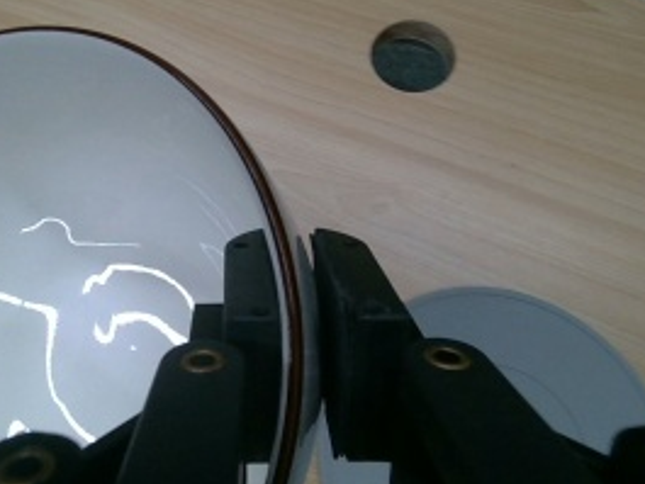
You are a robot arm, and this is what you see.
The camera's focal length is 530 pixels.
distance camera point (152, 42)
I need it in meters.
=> 0.317
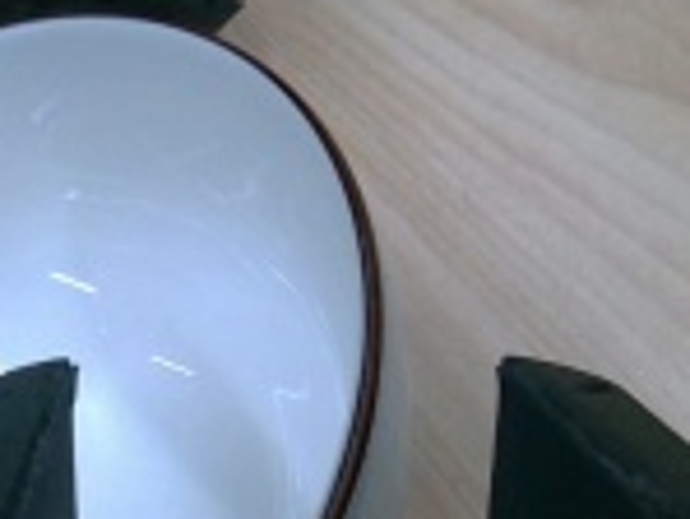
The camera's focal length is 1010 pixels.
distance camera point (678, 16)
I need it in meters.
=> 0.295
